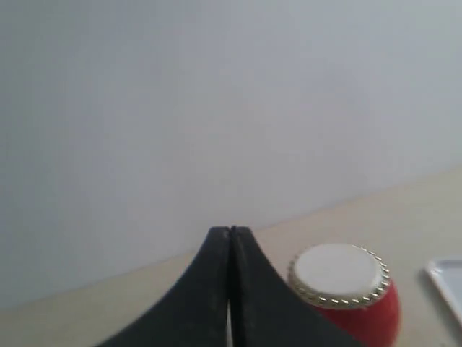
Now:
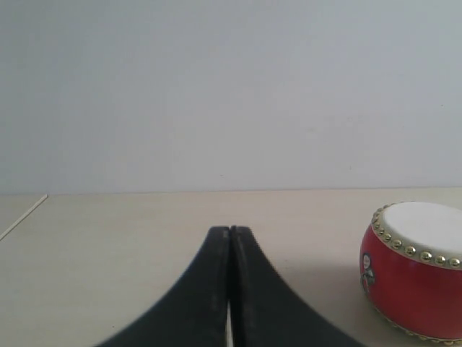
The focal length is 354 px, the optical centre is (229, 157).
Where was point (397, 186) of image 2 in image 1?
[310, 214]
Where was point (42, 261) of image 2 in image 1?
out of view
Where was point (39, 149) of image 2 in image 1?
out of view
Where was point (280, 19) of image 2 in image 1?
[172, 104]
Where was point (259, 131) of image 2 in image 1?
[180, 201]
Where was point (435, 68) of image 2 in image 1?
[311, 114]
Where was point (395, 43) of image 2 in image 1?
[274, 102]
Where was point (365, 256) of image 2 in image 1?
hidden
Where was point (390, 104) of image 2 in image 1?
[285, 150]
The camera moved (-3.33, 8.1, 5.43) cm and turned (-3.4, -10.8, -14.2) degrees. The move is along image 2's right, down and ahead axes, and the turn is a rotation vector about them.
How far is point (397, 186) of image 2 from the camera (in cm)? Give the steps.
Same point in image 1: (310, 214)
Lens distortion: small
Without the rotation = (310, 214) rotated by (3.4, 10.8, 14.2) degrees = (367, 223)
Shift in y = 223 - 186 = 37 px
Pixels from centre = 223 - 157 = 66 px
Depth = (focal length · move down - pixels from centre · move ahead) / shift = (354 · 8.1 - 66 · 5.43) / 37 = (2867.4 - 358.38) / 37 = 2509.02 / 37 = 67.8 cm
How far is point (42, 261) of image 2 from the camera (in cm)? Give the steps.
Same point in image 1: out of view, so can't triangulate
Estimated depth ≈ 49.1 cm
